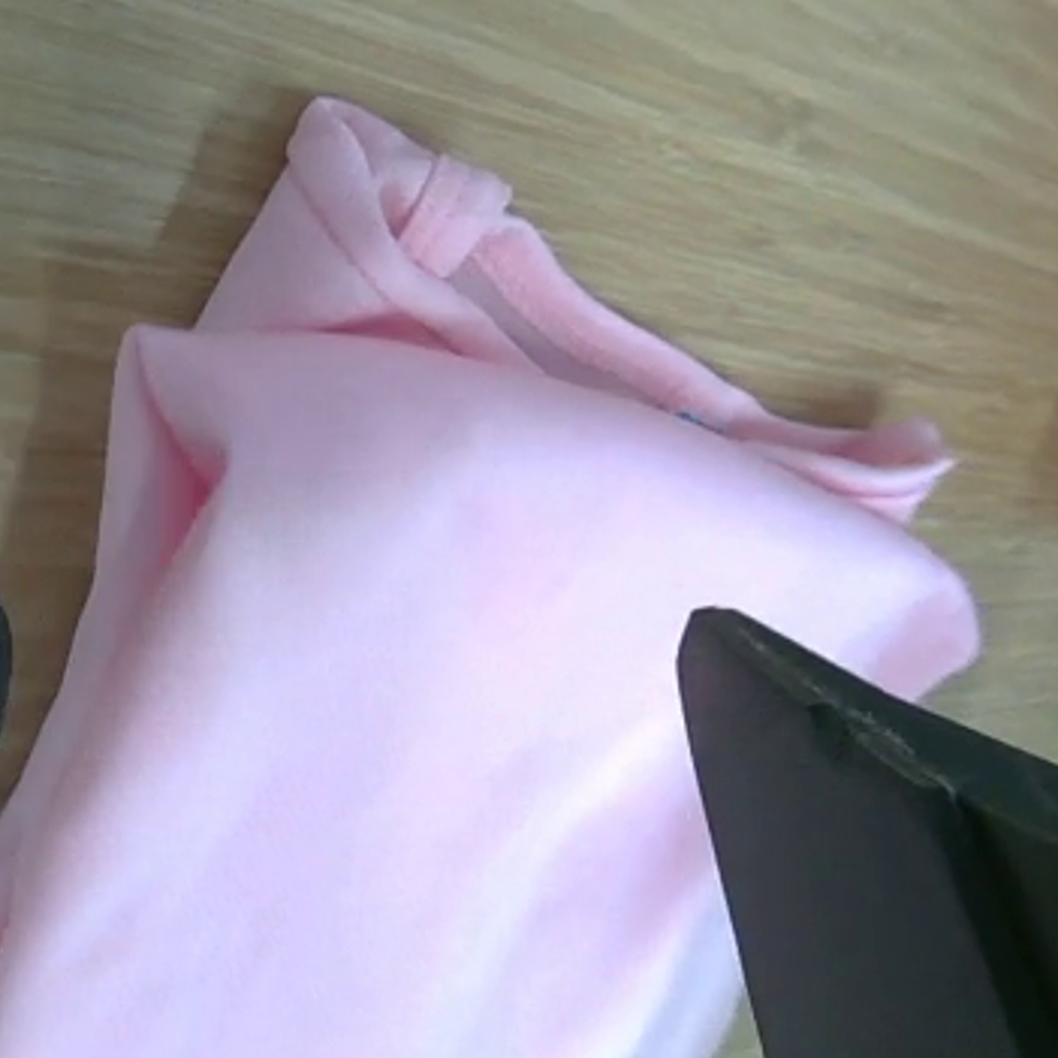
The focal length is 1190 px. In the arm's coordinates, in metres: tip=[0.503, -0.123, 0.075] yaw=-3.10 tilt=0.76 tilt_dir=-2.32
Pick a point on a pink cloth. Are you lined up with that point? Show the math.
Pink cloth: at (348, 905)
Where the gripper would land, going straight down: (258, 553)
Gap right in the picture ≈ 0.018 m
Gap up in the picture ≈ -0.074 m
Picture right, in the arm's axes = (cos(yaw), sin(yaw)) = (cos(-3.10), sin(-3.10)) = (-0.999, -0.042)
Picture up, in the arm's axes = (-sin(yaw), cos(yaw)) = (0.042, -0.999)
Move = gap right × picture right + gap up × picture up = 0.018 × (-0.999, -0.042) + (-0.074) × (0.042, -0.999) = (-0.021, 0.073) m
New position = tip + move = (0.503, -0.123) + (-0.021, 0.073) = (0.482, -0.050) m
Length of the move = √((-0.021)² + 0.073²) = 0.076 m
Lined up (within 0.02 m)? 0.076 ≥ 0.02, so no
